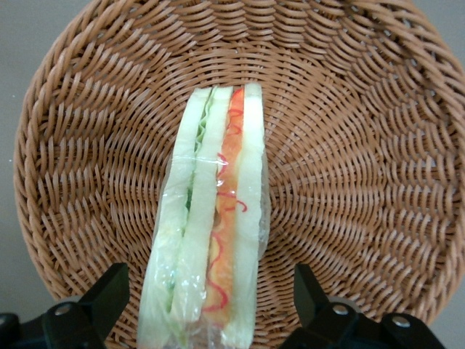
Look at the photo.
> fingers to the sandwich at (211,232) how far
My estimate: 4.5 cm.
